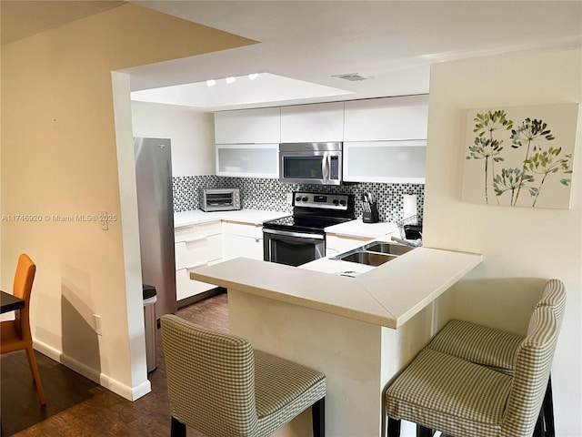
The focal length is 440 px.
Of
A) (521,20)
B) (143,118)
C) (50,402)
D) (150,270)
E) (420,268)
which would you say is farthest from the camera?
(143,118)

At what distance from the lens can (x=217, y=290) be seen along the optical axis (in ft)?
16.4

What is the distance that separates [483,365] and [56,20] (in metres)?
3.08

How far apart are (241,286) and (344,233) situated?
213 centimetres

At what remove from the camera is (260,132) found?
185 inches

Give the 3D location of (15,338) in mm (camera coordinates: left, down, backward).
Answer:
(1779, 771, -2811)

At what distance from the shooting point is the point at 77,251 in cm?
308

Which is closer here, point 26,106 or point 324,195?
point 26,106

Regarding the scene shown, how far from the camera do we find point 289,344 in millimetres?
1937

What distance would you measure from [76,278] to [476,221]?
2.68m

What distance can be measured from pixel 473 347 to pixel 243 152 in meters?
3.51

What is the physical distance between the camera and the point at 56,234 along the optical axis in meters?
3.21

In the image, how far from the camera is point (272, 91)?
4250 millimetres

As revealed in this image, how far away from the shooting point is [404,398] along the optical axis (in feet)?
5.36

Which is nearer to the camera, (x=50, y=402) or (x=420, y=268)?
(x=420, y=268)

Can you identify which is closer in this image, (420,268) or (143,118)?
(420,268)

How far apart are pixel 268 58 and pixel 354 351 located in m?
1.48

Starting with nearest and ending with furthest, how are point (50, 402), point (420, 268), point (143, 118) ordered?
point (420, 268)
point (50, 402)
point (143, 118)

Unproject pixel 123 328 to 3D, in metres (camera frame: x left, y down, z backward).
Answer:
(1.11, 0.72, -2.88)

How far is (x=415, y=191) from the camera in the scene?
163 inches

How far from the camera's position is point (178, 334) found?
1575 millimetres

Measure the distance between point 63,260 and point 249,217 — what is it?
2.02m

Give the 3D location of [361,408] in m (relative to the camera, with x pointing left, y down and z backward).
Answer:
(-0.28, 0.77, -1.76)
